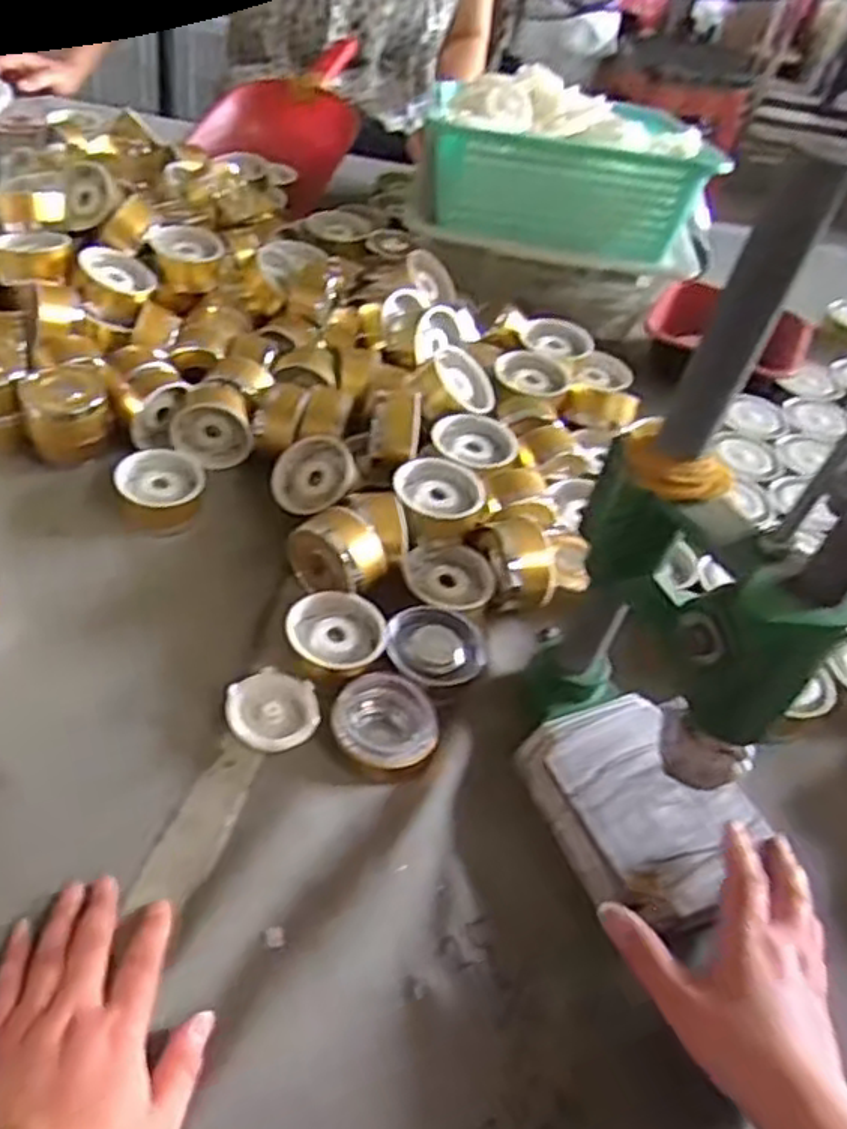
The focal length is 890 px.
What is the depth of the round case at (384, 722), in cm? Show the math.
Opposite edges: (329, 722), (439, 722)
Real size ≈ 7.2 cm
Size in pixels = 439 - 329 = 110 px
Depth = focal length * real size / size in pixels = 890 * 7.2 / 110 = 58.3 cm
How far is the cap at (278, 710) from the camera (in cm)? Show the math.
Opposite edges: (223, 710), (320, 711)
Real size ≈ 6.4 cm
Size in pixels = sqrt((320 - 223)^2 + (711 - 710)^2) = 97 px
Depth = focal length * real size / size in pixels = 890 * 6.4 / 97 = 58.7 cm
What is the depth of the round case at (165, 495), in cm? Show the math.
Opposite edges: (112, 482), (207, 482)
Real size ≈ 7.7 cm
Size in pixels = 207 - 112 = 95 px
Depth = focal length * real size / size in pixels = 890 * 7.7 / 95 = 72.1 cm
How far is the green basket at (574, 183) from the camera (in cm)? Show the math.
Opposite edges: (423, 132), (705, 207)
Real size ≈ 30.4 cm
Size in pixels = sqrt((705 - 423)^2 + (207 - 132)^2) = 292 px
Depth = focal length * real size / size in pixels = 890 * 30.4 / 292 = 92.7 cm
